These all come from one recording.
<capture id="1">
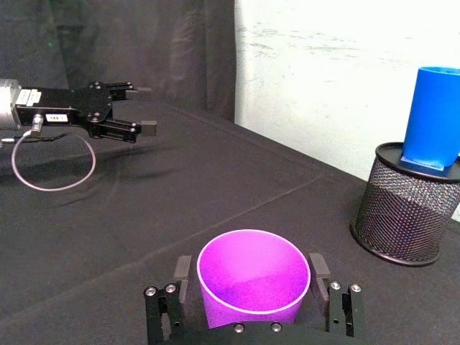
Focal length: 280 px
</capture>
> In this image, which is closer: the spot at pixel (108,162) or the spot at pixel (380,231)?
spot at pixel (380,231)
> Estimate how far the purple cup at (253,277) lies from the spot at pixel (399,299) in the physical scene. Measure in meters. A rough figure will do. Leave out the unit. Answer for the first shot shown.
0.15
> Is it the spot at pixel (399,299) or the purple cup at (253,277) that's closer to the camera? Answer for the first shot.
purple cup at (253,277)
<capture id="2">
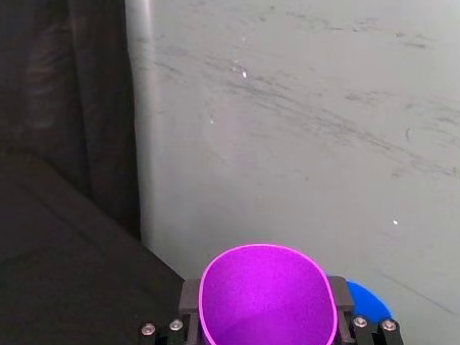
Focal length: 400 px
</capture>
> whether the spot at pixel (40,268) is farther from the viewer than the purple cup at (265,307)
Yes.
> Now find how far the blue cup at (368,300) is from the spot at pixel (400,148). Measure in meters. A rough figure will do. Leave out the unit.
0.33
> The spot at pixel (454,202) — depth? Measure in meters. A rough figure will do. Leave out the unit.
0.49
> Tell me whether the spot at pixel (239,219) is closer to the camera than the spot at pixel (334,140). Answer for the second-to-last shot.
Yes.
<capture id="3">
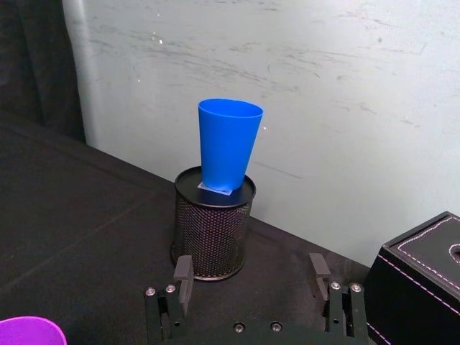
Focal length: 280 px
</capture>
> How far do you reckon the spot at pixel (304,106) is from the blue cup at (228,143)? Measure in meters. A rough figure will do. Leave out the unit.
0.37
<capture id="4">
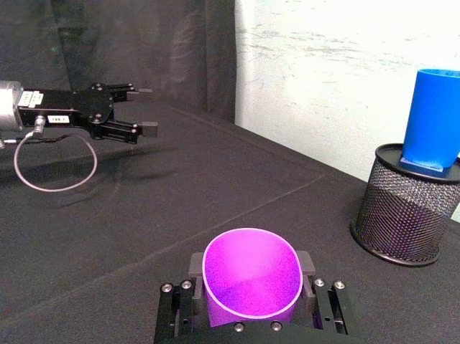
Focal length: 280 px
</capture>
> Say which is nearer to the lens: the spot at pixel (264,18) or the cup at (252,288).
cup at (252,288)
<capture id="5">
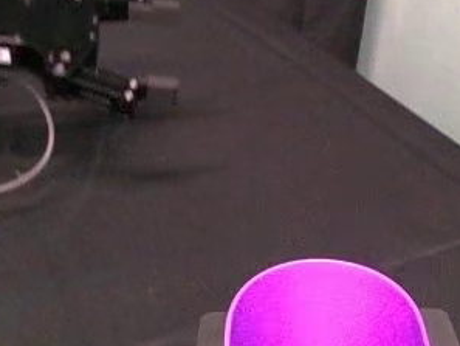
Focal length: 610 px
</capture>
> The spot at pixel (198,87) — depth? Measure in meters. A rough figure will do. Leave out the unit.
0.59
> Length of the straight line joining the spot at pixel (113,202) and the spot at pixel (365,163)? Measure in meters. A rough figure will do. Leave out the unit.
0.20
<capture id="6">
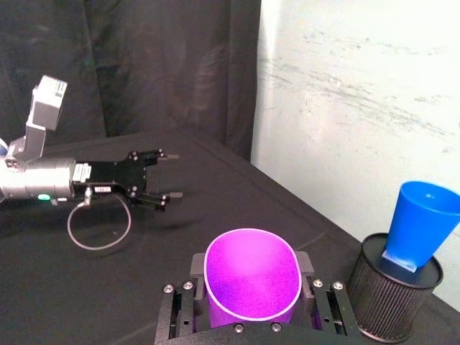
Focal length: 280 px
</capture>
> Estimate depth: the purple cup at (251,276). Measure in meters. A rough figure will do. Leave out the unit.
0.17
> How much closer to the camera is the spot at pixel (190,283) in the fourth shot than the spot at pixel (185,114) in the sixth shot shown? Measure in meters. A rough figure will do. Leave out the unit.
0.77
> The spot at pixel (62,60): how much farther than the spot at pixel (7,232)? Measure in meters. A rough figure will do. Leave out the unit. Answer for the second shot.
0.20
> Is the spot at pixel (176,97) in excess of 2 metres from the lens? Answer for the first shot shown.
No.
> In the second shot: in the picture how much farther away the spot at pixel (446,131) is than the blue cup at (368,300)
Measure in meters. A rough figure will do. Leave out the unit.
0.23
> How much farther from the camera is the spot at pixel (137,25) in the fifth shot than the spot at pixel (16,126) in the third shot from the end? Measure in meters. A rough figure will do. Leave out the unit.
0.42
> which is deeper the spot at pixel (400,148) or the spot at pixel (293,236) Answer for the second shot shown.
spot at pixel (293,236)
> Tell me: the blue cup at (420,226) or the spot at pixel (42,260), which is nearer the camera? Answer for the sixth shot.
blue cup at (420,226)
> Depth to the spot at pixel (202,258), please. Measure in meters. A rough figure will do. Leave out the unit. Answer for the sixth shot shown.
0.16
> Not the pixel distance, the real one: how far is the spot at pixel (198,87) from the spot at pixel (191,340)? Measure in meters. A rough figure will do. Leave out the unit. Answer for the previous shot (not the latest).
0.32
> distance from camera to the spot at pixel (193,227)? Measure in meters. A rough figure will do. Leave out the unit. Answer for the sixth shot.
0.49
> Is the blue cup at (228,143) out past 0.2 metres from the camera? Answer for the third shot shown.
Yes.
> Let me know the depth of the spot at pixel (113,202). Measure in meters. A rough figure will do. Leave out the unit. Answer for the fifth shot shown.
0.43
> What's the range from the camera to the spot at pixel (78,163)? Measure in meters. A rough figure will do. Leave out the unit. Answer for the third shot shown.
0.49
